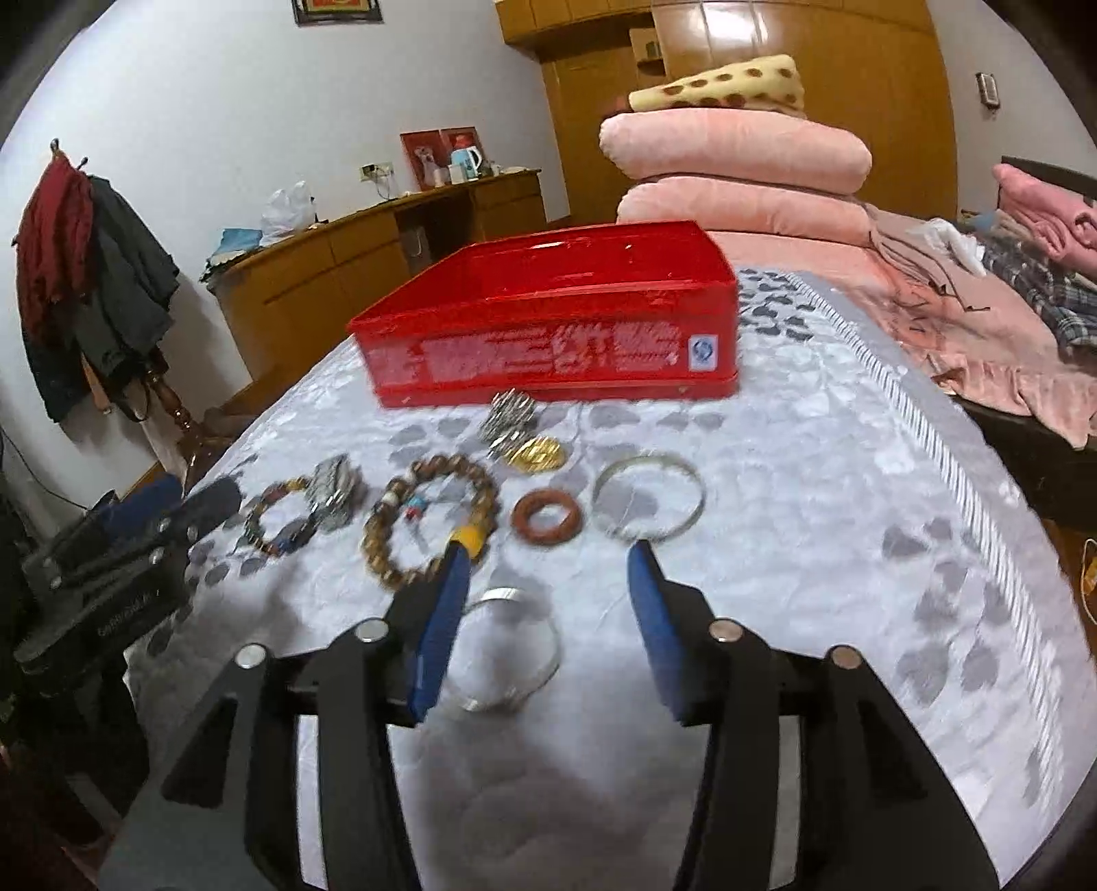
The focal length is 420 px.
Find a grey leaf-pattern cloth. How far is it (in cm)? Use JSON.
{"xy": [836, 530], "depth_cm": 13.9}
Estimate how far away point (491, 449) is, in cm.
22.2
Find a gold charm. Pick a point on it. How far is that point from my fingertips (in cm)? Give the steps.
Where the fingertips would meet: pixel (554, 566), depth ≈ 12.9 cm
Gold charm: pixel (542, 456), depth ≈ 20.3 cm
Forward = object depth - fingertip depth = 20.3 - 12.9 = 7.4 cm
Right of the fingertips ≈ -0.5 cm
Down from the fingertips ≈ -3.3 cm
Straight-line distance = sqrt(forward^2 + right^2 + down^2) = sqrt(7.4^2 + (-0.5)^2 + (-3.3)^2) = 8.1 cm
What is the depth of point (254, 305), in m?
1.22
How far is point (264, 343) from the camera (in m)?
1.34
